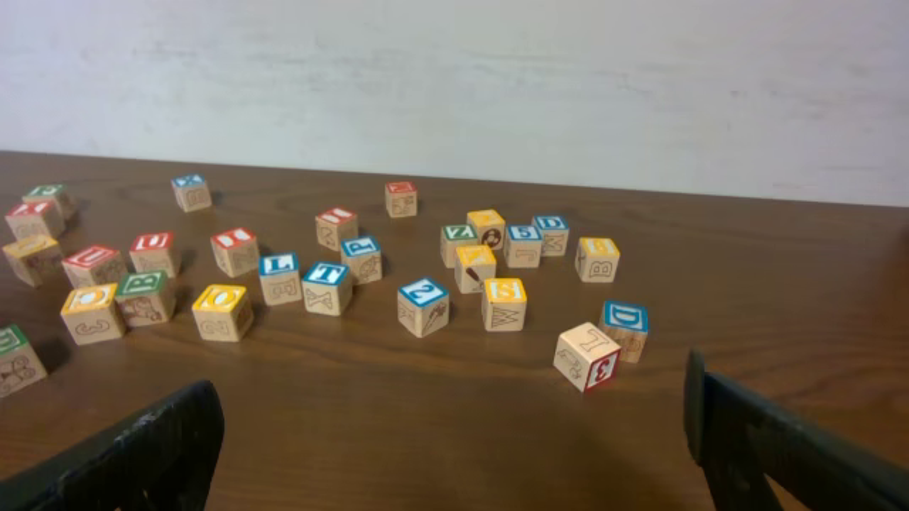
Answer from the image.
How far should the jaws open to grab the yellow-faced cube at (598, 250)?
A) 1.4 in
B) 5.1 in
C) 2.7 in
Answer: A)
